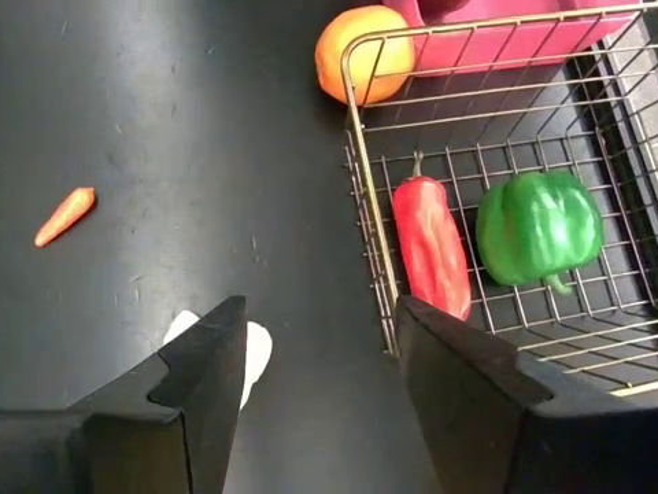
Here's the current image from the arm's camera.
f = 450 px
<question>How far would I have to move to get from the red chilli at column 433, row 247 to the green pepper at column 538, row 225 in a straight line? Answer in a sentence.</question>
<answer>In the real scene, the red chilli at column 433, row 247 and the green pepper at column 538, row 225 are separated by 6.9 cm, point to point.</answer>
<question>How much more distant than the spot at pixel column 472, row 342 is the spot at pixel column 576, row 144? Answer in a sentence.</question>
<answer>The spot at pixel column 576, row 144 is more remote from the camera than the spot at pixel column 472, row 342 by 33.0 cm.</answer>
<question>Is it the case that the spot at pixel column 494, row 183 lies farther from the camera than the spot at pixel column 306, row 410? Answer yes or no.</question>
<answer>Yes.</answer>
